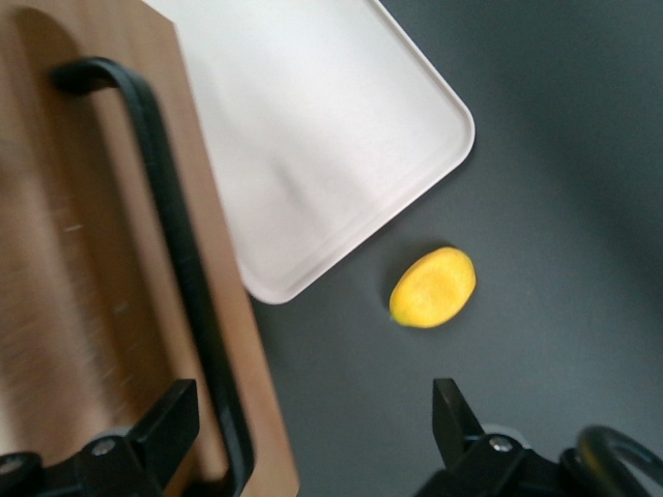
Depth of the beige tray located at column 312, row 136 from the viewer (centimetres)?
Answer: 37.8 cm
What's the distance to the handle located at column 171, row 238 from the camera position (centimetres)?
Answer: 15.3 cm
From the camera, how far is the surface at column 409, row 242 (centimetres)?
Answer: 37.7 cm
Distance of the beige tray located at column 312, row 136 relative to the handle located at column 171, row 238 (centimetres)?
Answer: 25.1 cm
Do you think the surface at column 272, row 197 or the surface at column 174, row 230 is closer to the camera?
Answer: The surface at column 174, row 230
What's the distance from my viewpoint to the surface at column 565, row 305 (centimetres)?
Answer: 35.6 cm
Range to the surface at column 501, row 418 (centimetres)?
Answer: 38.5 cm
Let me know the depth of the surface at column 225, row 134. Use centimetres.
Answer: 39.6 cm
